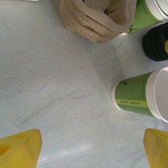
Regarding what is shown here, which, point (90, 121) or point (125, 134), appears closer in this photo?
point (90, 121)

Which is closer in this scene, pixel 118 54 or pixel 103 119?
pixel 103 119

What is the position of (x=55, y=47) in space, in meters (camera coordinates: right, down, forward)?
(-0.049, -0.064, 0.242)

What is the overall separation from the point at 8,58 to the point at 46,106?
0.295 feet

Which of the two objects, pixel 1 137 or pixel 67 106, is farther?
pixel 67 106

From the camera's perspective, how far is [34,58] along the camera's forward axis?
8.78 inches

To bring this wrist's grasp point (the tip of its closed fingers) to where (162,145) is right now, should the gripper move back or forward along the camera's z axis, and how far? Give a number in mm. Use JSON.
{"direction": "back", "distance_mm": 24}

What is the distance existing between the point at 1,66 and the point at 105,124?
0.678 feet

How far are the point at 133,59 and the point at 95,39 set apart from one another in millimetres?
154

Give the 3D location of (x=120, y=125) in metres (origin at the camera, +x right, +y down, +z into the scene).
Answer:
(0.079, 0.091, 0.295)

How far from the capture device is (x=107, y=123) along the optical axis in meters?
0.280

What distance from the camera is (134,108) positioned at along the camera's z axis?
0.236 metres

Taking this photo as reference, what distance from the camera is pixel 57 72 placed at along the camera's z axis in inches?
9.39

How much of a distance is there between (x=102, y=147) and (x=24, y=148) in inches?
8.87

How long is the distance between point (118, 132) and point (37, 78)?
0.198m

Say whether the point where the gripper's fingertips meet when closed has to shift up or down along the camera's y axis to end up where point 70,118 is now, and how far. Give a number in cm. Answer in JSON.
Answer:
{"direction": "down", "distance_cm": 2.4}

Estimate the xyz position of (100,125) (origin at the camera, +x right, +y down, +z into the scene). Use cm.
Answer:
(3.2, 8.2, 27.0)

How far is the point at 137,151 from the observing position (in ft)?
1.030

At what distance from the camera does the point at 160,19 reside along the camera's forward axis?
23.5 centimetres

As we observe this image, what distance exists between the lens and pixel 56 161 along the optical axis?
0.225 m

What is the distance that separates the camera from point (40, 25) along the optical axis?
23.2cm

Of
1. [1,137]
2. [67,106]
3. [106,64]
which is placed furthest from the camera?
[106,64]

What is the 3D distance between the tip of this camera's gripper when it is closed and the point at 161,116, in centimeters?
14.7

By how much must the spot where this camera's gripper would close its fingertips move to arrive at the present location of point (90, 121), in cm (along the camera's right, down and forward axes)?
(0.8, 3.5, 16.9)

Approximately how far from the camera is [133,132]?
312 mm

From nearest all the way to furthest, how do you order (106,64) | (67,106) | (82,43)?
1. (67,106)
2. (82,43)
3. (106,64)

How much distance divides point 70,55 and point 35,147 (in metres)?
0.190
